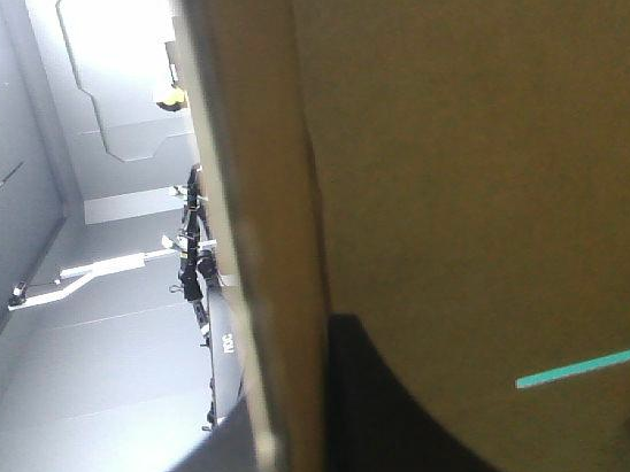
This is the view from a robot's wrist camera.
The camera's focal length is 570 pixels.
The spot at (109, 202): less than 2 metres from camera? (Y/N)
N.
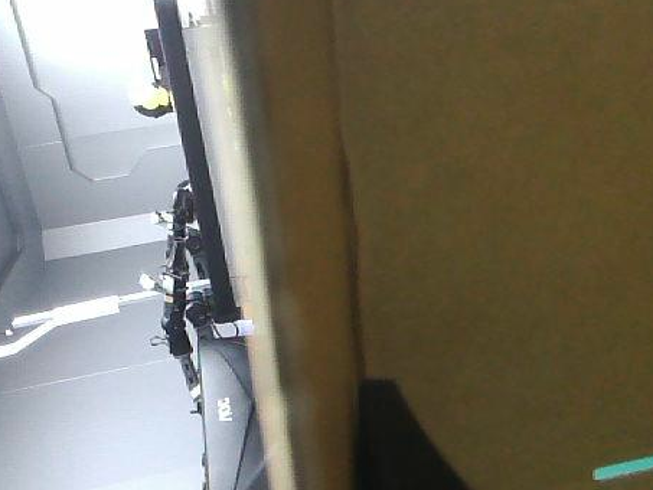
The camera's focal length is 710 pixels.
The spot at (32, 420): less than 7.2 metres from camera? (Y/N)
Y.
